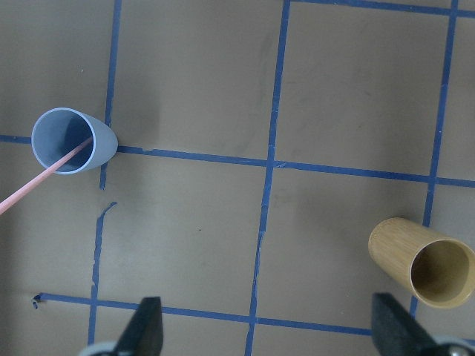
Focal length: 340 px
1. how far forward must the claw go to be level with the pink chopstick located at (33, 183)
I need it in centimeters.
The axial distance from the jaws to the pink chopstick located at (33, 183) is 22.5 cm.
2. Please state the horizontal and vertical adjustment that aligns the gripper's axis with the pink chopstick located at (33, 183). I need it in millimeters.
To line the gripper up with the pink chopstick located at (33, 183) in its own frame, it should move 241 mm to the left and 32 mm up.
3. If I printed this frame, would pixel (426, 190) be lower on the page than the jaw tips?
No.
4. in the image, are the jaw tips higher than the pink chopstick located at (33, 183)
No.
